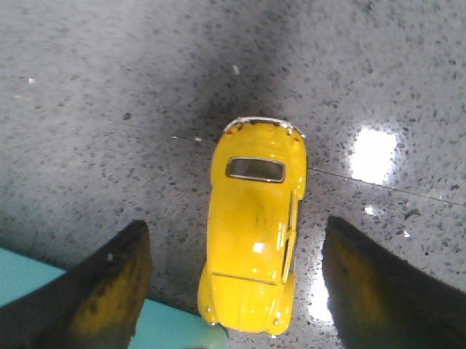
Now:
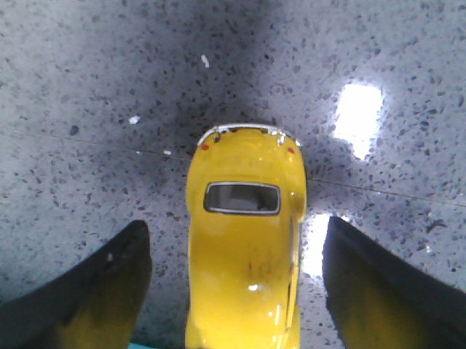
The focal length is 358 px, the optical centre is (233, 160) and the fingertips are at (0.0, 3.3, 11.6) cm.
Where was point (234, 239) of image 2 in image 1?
[247, 198]
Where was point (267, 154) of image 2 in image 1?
[278, 140]
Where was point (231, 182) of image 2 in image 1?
[249, 157]
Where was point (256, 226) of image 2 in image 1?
[265, 191]
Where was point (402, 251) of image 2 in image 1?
[383, 234]
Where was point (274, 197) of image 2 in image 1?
[280, 170]
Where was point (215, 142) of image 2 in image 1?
[237, 130]
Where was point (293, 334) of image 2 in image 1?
[287, 296]
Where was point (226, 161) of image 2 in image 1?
[245, 143]
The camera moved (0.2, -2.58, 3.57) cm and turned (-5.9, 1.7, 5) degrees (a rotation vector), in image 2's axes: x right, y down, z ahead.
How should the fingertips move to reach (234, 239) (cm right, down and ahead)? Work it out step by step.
Match in image 1: (247, 198)
Lens distortion: small
Corrected for the turn = (247, 198) rotated by (5.9, -1.7, -5) degrees = (238, 160)
Parallax in y = 160 - 239 = -79 px
Pixels from centre = 160 - 160 = 0 px
Depth = (focal length * move down - pixels from centre * move ahead) / parallax = (358 * (-2.58) - 0 * 3.57) / (-79) = (-923.64 - 0) / (-79) = -923.64 / (-79) = 11.7 cm
Right of the camera = (x - centre x) * depth / focal length = (234 - 233) * 11.7 / 358 = 0.0 cm
Down from the camera = (y - centre y) * depth / focal length = (239 - 160) * 11.7 / 358 = 2.6 cm
From the fingertips = (right, down, depth) - fingertips = (0.0, 2.6, 11.7) - (0.0, 3.3, 11.6) = (0.0, -0.7, 0.1) cm
Between the fingers? yes
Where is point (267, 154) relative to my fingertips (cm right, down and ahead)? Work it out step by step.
Match in image 1: (278, 140)
Lens distortion: small
Corrected for the turn = (278, 140) rotated by (5.9, -1.7, -5) degrees = (264, 99)
Parallax in y = 99 - 154 = -55 px
Pixels from centre = 99 - 160 = -61 px
Depth = (focal length * move down - pixels from centre * move ahead) / parallax = (358 * (-2.58) - (-61) * 3.57) / (-55) = (-923.64 - (-217.77)) / (-55) = -705.87 / (-55) = 12.8 cm
Right of the camera = (x - centre x) * depth / focal length = (267 - 233) * 12.8 / 358 = 1.2 cm
Down from the camera = (y - centre y) * depth / focal length = (154 - 160) * 12.8 / 358 = -0.2 cm
From the fingertips = (right, down, depth) - fingertips = (1.2, -0.2, 12.8) - (0.0, 3.3, 11.6) = (1.2, -3.5, 1.2) cm
Between the fingers? no
